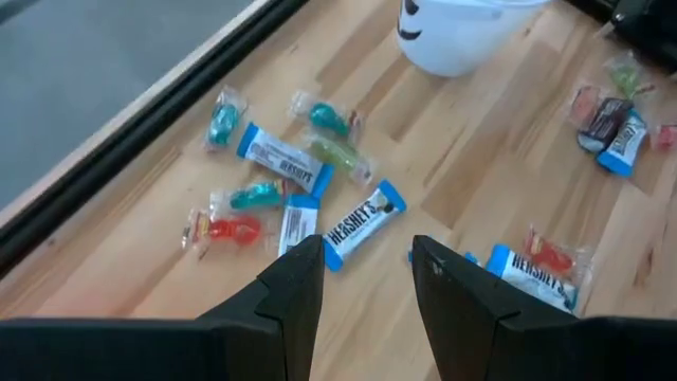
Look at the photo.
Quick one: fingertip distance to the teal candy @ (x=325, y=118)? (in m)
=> About 0.253 metres from the teal candy @ (x=325, y=118).
